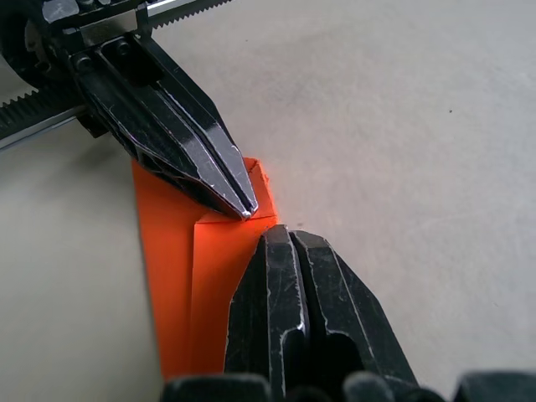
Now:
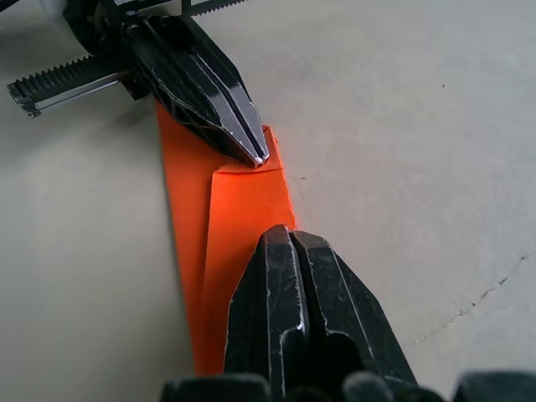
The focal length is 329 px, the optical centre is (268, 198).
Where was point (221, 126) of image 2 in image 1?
moved
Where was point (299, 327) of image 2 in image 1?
on the gripper
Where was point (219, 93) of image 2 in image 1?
moved
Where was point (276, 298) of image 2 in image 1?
on the gripper
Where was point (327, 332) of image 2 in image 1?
on the gripper
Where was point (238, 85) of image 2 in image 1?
moved
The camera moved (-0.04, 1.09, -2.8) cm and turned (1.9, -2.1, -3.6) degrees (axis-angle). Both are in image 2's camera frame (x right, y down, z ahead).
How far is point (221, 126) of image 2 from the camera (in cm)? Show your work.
In image 1: it moved, so can't triangulate
Depth by eye ≈ 12.2 cm
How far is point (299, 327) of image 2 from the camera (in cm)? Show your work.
In image 1: it moves with the camera, so can't triangulate
Depth by eye ≈ 5.8 cm
